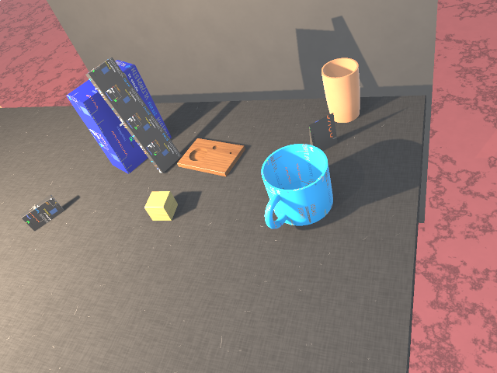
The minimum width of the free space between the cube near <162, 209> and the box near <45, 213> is 18 centimetres.
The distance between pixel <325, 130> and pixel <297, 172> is 8 centimetres.
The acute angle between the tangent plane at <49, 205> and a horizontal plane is 89°.
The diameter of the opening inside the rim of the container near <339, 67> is 5 centimetres.
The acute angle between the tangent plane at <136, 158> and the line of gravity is 0°.
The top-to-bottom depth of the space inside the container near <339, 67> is 8 centimetres.
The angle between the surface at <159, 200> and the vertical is 90°.
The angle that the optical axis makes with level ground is 44°.
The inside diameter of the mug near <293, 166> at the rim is 8 centimetres.
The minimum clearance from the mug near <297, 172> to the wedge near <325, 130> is 5 centimetres.
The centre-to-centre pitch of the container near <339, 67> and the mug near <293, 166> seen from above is 20 centimetres.
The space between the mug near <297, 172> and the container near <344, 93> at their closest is 13 centimetres.
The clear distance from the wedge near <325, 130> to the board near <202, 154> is 11 centimetres.
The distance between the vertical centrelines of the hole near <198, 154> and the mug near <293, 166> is 22 centimetres.
